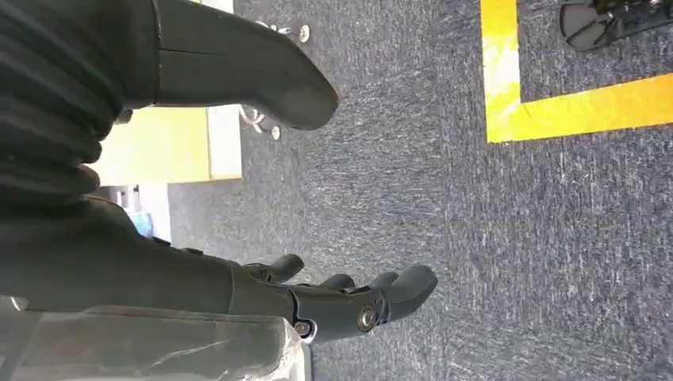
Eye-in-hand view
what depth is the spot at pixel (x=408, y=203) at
71.5 centimeters

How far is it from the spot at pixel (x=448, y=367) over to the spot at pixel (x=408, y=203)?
32.7 centimeters

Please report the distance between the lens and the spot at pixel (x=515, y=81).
53.0 centimeters

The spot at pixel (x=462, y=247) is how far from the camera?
62.5 centimeters

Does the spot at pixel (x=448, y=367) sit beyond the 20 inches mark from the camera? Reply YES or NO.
YES

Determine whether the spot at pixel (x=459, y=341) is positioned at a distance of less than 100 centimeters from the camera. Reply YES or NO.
YES

